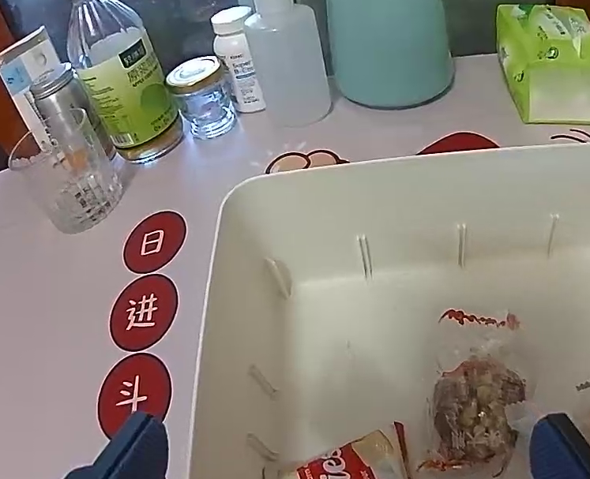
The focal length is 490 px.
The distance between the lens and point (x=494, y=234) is 0.276 m.
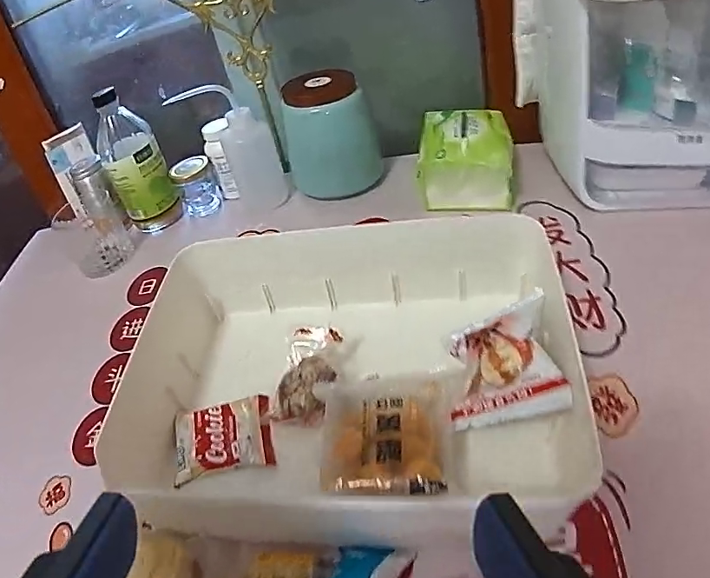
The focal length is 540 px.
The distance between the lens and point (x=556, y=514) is 0.262 m.
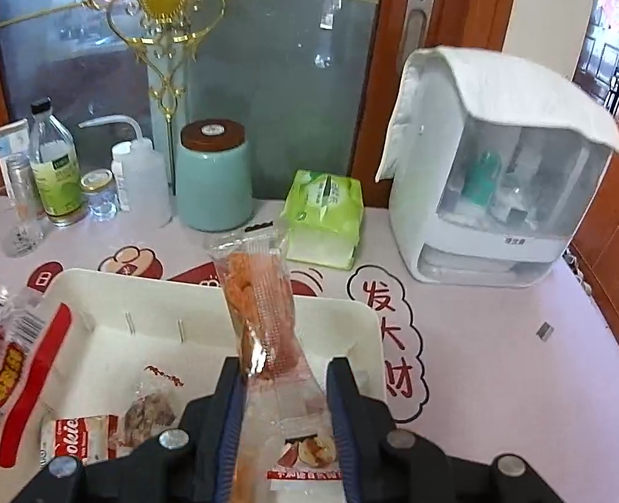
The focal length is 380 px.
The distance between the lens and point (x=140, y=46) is 0.434 m.
